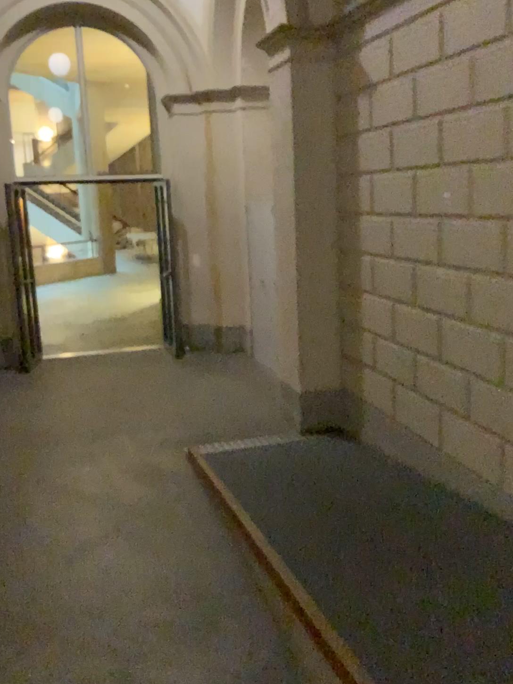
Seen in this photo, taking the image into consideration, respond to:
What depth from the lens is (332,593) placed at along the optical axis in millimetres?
3171

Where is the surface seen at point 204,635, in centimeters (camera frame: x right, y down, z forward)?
(-23, 129, 337)

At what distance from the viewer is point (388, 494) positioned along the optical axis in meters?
4.41

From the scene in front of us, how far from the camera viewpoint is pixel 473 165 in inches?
152

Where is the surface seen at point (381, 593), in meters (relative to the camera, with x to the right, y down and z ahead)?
(0.51, 1.03, 3.13)

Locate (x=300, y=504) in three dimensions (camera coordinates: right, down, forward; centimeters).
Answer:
(25, 91, 428)

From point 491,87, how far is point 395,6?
121 cm

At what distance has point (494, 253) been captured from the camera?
375 centimetres

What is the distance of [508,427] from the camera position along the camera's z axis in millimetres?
3781

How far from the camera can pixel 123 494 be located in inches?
195

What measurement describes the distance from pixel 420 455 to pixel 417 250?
129cm

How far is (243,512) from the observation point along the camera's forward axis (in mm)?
4071

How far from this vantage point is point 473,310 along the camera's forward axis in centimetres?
400

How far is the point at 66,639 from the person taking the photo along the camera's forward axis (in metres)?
3.40
